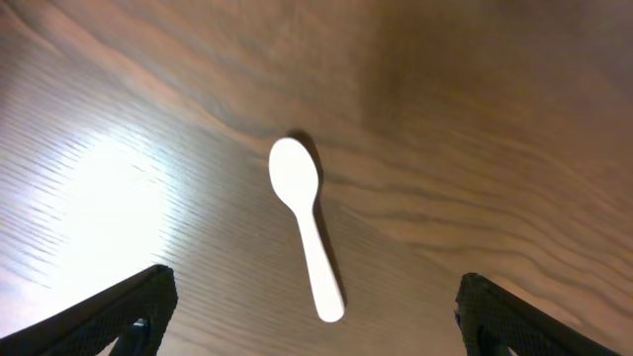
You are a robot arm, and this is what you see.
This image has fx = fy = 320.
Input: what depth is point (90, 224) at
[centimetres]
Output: 23.7cm from the camera.
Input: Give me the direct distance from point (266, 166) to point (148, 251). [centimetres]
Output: Around 11.3cm.
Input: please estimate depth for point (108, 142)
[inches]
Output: 8.8in.
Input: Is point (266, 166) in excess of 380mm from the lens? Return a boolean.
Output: False
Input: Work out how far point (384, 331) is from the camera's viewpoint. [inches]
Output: The depth is 11.2in.
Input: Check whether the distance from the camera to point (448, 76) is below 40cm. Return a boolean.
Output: True
